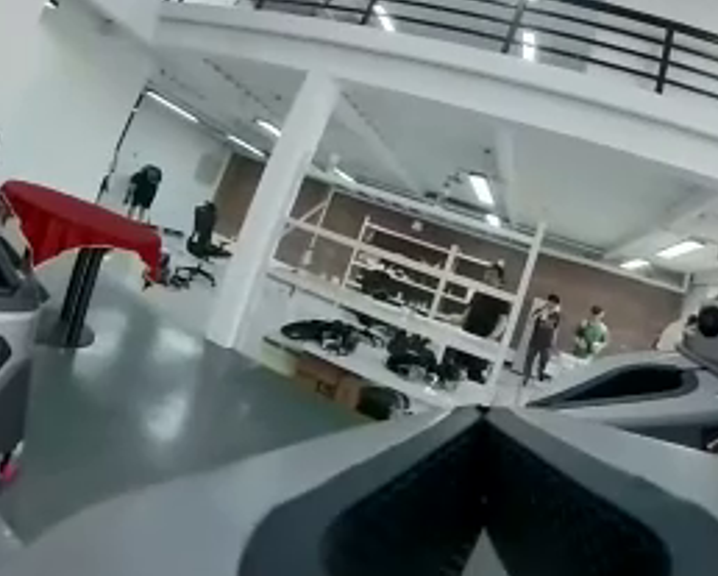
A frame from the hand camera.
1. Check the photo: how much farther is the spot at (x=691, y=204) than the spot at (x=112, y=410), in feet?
3.2
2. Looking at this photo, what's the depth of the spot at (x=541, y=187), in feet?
15.3
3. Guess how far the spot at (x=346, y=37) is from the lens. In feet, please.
10.1
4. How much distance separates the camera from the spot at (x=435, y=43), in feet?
9.1
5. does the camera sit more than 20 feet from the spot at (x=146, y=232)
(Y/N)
N
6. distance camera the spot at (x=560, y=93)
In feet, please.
8.1
